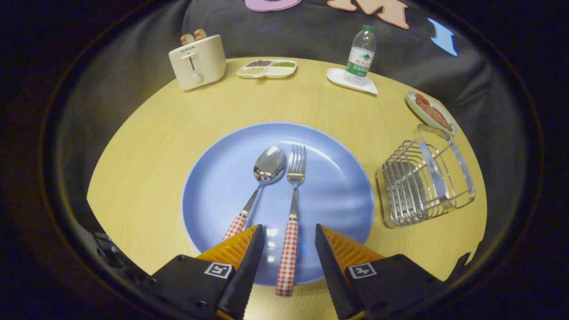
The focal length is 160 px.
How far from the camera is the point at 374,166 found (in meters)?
0.20

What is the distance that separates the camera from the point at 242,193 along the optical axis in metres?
0.17

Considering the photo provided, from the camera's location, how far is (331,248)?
0.309 ft

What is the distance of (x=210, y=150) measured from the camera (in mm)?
181

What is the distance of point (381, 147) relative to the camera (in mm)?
226

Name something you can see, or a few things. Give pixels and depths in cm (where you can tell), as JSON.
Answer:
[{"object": "plate", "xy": [214, 179], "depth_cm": 17.9}, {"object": "table", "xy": [142, 145]}, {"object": "spoon", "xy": [267, 166], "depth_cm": 18.5}]

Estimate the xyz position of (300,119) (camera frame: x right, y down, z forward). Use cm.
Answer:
(2.7, -7.9, 26.0)

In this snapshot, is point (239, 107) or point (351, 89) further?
point (351, 89)

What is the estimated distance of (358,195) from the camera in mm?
155

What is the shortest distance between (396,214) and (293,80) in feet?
1.29

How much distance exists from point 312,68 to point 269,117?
32.9 centimetres

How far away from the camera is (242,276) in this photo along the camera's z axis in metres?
0.06

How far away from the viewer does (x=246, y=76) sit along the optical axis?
1.161ft

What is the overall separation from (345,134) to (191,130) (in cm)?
26.9

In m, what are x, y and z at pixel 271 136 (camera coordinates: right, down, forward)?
(-0.018, -0.036, 0.212)

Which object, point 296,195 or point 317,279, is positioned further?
point 296,195

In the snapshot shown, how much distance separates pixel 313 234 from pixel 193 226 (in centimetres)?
12.6

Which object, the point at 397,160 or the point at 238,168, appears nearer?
the point at 397,160
